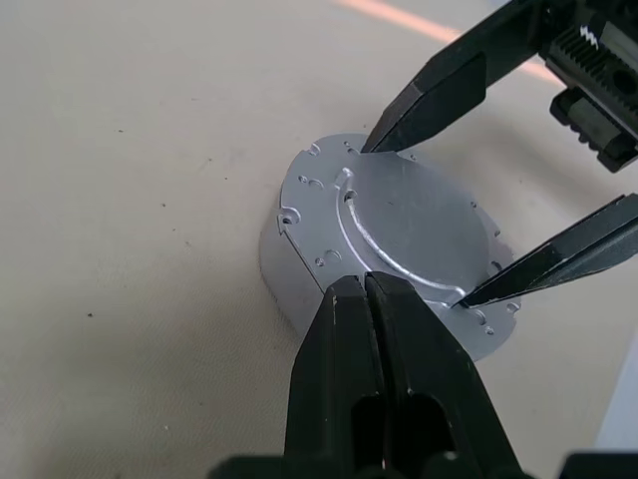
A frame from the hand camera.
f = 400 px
(1) Ranking the surface at (x=547, y=283) and the surface at (x=410, y=112) by distance from the camera, which comes out farther?
Solution: the surface at (x=410, y=112)
(2) How far does the surface at (x=455, y=327) lie from the point of view of this shot in millimetres? Roughly is fine.
Solution: 117 mm
(3) how far away is the surface at (x=362, y=387) from the camera in this shot
(Unit: millimetres) Roughly is fine.
Solution: 61 mm
(4) What's the distance to the surface at (x=583, y=49) from the camera position in millimetres? Roughly is fine.
Solution: 123 mm
(5) Has the surface at (x=170, y=204) got more than 200 mm of space between it and the camera?
Solution: nope
